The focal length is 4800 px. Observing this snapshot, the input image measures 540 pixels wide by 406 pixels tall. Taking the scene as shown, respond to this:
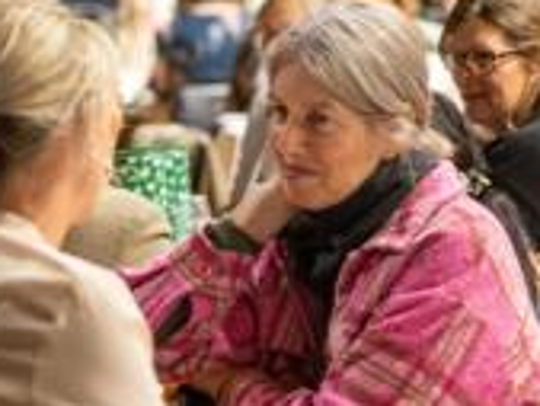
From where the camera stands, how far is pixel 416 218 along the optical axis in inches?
252

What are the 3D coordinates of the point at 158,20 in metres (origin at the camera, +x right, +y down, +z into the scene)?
(-0.47, -0.77, 20.25)

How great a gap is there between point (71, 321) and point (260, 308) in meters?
1.46

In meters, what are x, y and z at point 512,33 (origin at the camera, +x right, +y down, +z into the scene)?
(0.43, -0.30, 8.57)

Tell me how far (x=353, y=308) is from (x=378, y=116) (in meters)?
0.27

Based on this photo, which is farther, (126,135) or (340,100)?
(126,135)

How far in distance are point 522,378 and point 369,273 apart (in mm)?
248

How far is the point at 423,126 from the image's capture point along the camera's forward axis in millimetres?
6616

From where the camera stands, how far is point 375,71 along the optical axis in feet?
21.2

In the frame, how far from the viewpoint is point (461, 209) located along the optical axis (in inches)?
254

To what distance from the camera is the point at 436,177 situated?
21.4 feet

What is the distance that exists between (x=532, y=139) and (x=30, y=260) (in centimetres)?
330

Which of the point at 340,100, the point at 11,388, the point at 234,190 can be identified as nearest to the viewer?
the point at 11,388

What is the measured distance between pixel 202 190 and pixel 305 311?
568 cm

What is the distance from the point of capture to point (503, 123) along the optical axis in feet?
28.4

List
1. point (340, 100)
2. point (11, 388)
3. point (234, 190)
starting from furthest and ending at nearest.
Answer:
point (234, 190) > point (340, 100) > point (11, 388)

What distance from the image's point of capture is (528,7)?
8.51 metres

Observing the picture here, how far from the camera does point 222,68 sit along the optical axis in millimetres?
17348

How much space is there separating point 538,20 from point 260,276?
202 cm

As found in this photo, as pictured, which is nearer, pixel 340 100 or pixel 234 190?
pixel 340 100

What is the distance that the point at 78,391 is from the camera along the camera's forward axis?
5.25 m

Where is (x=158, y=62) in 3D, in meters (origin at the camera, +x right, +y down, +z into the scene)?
(-0.42, -0.53, 18.04)
